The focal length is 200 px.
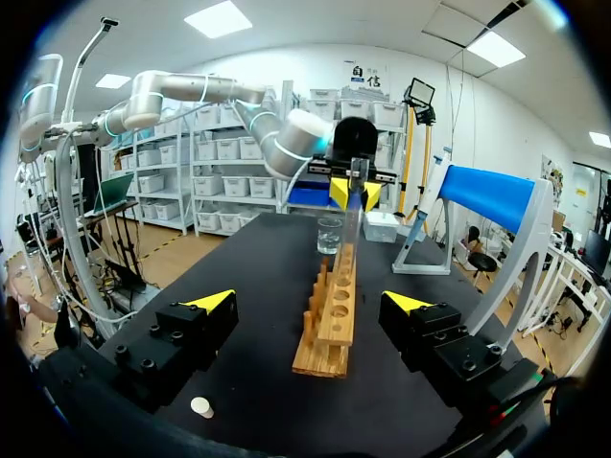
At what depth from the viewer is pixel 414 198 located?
7.388ft

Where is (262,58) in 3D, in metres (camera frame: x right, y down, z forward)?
(-0.606, -2.304, 1.981)

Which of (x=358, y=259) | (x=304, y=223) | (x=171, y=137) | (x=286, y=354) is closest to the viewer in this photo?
(x=286, y=354)

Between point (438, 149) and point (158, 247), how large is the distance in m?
3.703

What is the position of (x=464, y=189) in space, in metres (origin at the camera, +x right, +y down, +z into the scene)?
(0.263, -0.064, 0.254)

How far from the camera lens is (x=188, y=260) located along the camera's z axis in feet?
6.041

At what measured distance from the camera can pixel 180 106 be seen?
1.810 m

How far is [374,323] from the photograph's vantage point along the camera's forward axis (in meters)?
0.297

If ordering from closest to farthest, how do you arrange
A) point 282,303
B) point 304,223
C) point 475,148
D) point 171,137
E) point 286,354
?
point 286,354, point 282,303, point 304,223, point 475,148, point 171,137

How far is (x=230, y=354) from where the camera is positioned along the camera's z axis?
22.8 cm

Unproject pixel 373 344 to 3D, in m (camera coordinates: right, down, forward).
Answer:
(0.100, 0.173, 0.254)

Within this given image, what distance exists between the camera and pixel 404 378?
0.187 meters

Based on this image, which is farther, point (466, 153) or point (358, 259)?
point (466, 153)

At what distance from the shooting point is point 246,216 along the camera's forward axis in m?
2.234

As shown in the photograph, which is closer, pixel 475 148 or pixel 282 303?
pixel 282 303

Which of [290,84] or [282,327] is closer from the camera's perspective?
[282,327]

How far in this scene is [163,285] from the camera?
55.47 inches

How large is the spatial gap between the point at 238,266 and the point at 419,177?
2420mm

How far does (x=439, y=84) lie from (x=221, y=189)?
320.8cm

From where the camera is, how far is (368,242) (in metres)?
0.610

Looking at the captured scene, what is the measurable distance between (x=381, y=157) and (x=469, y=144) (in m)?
1.578

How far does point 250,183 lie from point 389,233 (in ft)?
5.886

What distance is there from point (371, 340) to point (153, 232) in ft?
10.466
